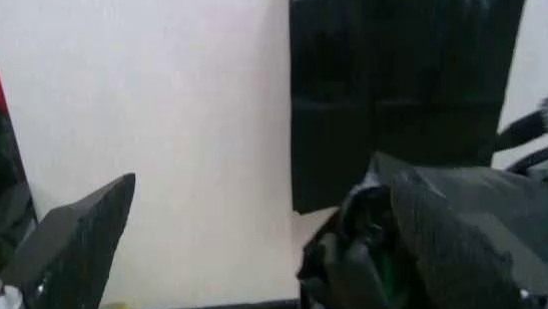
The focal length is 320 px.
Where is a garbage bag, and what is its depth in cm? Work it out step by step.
Pixel: (405, 27)
Endpoints: (292, 77), (507, 77)
Size in the image = 507 - 292 = 215 px
Actual size ≈ 30.5 cm
Depth = focal length · actual size / size in the image = 320 · 30.5 / 215 = 45.4 cm
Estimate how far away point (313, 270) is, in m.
0.270
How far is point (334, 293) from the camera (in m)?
0.245
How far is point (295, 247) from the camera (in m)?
0.595
